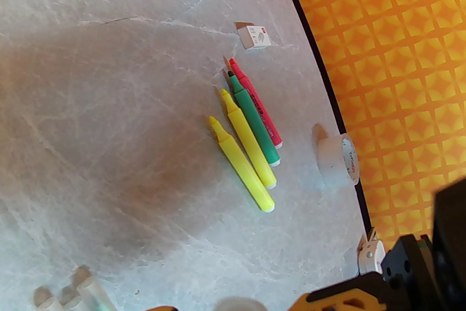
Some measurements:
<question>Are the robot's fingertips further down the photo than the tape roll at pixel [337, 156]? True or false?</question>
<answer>True.</answer>
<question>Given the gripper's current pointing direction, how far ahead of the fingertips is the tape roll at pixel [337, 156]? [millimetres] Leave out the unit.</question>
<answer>378</answer>
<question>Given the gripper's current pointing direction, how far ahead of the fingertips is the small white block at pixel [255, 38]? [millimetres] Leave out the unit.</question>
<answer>366</answer>
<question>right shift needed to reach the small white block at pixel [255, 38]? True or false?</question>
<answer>True.</answer>
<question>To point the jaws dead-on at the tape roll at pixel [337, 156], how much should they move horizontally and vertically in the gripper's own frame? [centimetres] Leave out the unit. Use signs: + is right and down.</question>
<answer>16.8, 14.3</answer>
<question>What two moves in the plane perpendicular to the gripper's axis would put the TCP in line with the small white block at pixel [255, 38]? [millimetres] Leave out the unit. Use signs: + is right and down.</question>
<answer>33, -40</answer>
